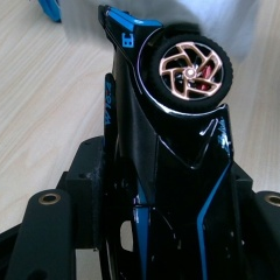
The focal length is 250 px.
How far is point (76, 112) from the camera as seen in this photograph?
0.697ft

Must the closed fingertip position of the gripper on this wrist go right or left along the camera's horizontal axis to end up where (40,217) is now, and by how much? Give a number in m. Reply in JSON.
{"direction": "left", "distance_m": 0.027}

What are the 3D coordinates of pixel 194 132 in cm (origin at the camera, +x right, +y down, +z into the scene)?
(1.5, -0.2, 7.1)

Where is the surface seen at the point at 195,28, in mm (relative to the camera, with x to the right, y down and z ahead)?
(17, -35, 81)

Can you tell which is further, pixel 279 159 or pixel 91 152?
pixel 279 159

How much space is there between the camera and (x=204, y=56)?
0.07 metres

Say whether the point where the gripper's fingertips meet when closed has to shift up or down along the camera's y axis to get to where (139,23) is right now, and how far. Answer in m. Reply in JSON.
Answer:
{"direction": "up", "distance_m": 0.041}

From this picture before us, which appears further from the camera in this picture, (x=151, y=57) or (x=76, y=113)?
(x=76, y=113)

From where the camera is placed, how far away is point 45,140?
198 millimetres

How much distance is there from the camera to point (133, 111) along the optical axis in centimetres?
7.4

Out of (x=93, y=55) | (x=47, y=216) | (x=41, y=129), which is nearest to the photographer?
(x=47, y=216)

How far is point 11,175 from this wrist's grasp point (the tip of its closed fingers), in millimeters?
122

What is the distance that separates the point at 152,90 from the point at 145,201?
1.23 inches

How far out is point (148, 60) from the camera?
7.3cm

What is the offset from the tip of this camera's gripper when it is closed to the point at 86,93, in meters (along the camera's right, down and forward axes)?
(-0.050, -0.049, 0.109)

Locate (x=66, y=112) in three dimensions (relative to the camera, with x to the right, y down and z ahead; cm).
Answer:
(-6.4, -2.4, 21.3)

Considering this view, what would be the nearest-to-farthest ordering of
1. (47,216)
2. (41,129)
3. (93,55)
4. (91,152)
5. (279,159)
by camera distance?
1. (47,216)
2. (91,152)
3. (279,159)
4. (41,129)
5. (93,55)

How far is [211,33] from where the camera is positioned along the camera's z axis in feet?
0.28

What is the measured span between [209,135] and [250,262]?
36 millimetres

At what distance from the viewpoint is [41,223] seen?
5.9 centimetres

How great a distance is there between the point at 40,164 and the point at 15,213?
0.04m

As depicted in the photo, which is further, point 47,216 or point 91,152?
point 91,152

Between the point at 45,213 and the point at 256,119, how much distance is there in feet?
0.59

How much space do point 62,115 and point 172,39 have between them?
0.16 m

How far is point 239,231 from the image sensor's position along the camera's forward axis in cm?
7.0

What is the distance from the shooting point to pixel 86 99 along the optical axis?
0.22 meters
